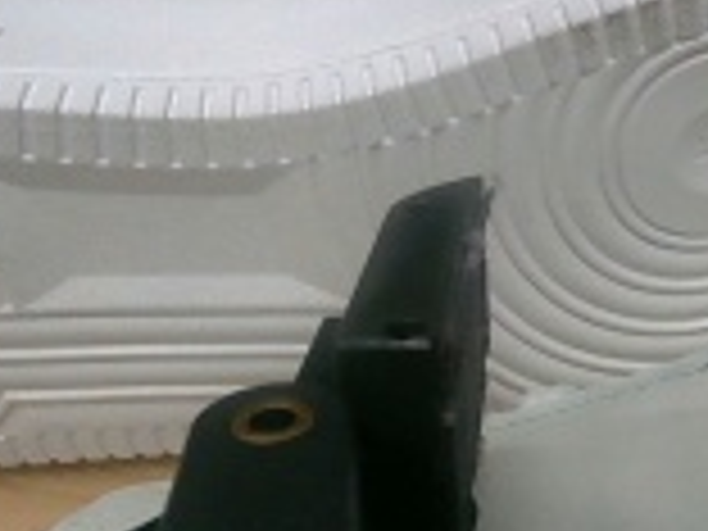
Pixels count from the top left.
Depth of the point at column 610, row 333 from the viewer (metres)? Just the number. 0.170
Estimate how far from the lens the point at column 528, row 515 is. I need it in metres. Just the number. 0.101
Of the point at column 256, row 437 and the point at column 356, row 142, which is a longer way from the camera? point at column 356, row 142
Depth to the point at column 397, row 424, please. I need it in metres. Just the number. 0.077
